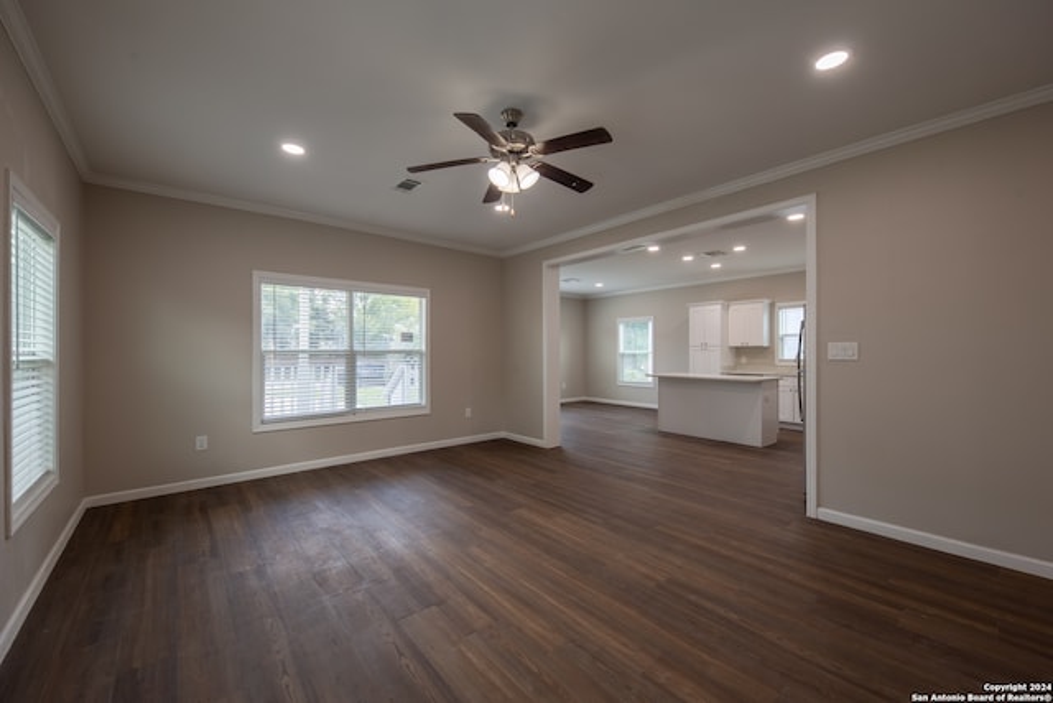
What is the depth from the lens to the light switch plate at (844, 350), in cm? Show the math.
Edges: (827, 351), (858, 351)
Physical span across the line of sight ≈ 22.7 cm
Span in pixels = 858 - 827 = 31 px
Focal length ≈ 430 px
Distance = focal length · physical span / span in pixels = 430 · 22.7 / 31 = 314.9 cm
